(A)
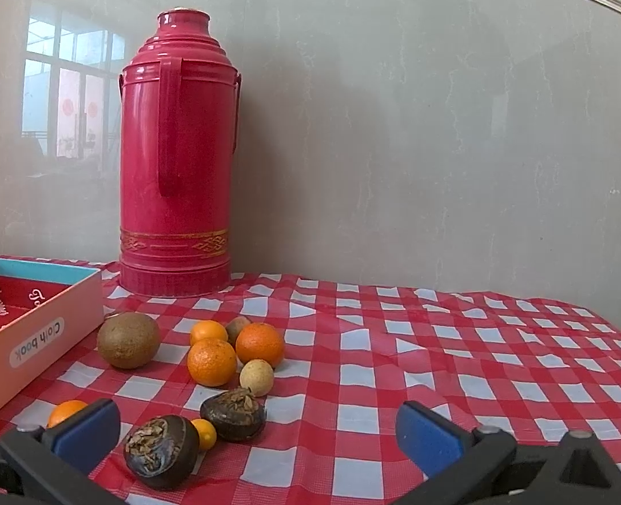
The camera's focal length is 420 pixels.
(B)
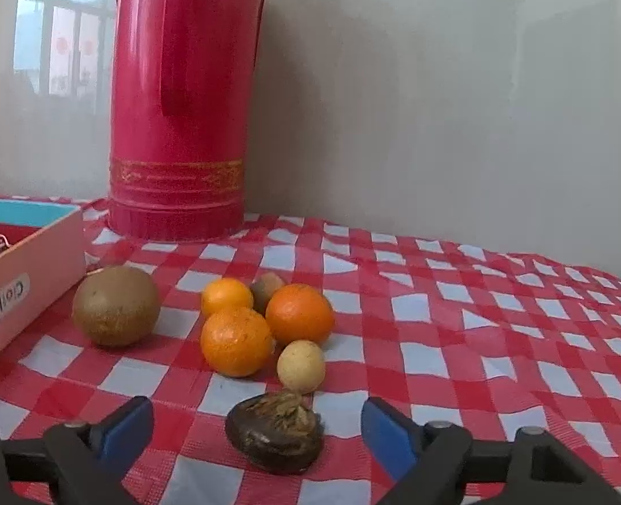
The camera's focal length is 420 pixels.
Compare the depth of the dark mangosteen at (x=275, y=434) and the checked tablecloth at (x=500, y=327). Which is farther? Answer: the checked tablecloth
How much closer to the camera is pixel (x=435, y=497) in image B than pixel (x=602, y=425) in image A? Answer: 8.5 inches
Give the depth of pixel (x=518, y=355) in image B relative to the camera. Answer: approximately 10.9 inches
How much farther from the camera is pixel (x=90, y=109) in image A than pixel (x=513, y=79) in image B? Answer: 5.3 inches
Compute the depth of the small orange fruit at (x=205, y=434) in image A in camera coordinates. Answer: approximately 9.0 inches
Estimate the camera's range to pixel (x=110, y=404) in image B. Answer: approximately 7.2 inches
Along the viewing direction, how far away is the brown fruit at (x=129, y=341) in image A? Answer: approximately 12.1 inches
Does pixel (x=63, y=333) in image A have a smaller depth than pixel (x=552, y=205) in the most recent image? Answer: yep
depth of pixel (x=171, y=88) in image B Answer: approximately 12.9 inches
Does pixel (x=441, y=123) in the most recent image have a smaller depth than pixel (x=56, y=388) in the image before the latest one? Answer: nope
